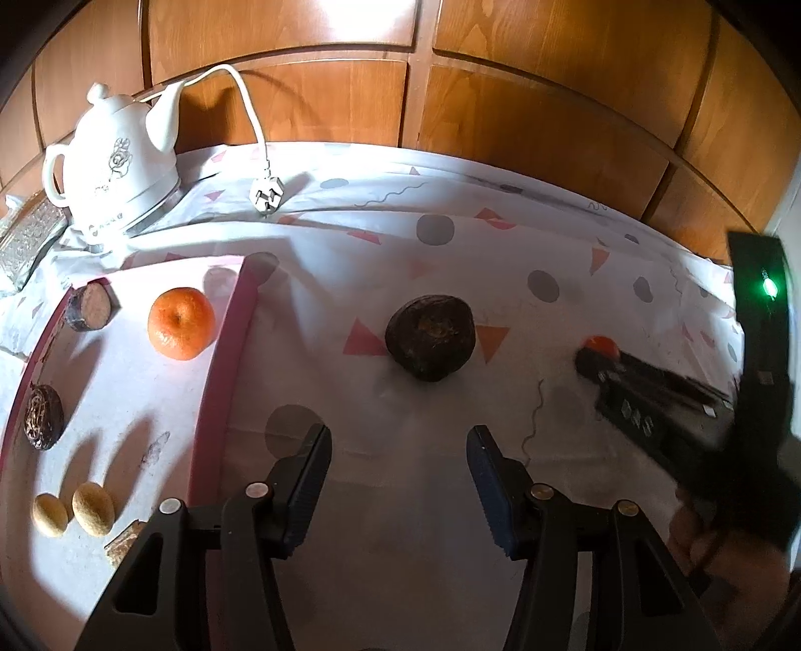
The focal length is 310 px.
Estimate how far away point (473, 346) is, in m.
0.160
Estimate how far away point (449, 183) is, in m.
0.300
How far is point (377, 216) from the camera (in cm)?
23.3
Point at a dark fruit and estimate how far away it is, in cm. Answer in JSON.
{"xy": [429, 335], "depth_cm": 15.4}
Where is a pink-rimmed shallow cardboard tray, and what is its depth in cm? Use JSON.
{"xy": [145, 416], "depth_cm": 12.2}
